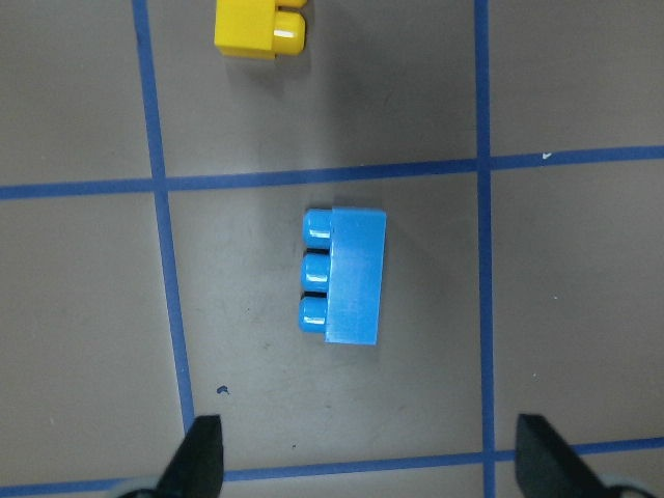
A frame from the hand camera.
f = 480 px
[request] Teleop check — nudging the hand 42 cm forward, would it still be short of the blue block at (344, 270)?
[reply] no
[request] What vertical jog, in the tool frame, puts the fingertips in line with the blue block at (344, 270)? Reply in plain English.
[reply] Around 2.4 cm up, I think.
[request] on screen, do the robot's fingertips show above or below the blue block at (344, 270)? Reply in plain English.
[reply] In the picture, the robot's fingertips are below the blue block at (344, 270).
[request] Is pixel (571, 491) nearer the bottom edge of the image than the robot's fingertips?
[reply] Yes.
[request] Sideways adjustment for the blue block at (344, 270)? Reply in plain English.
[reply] About 0.7 cm left.
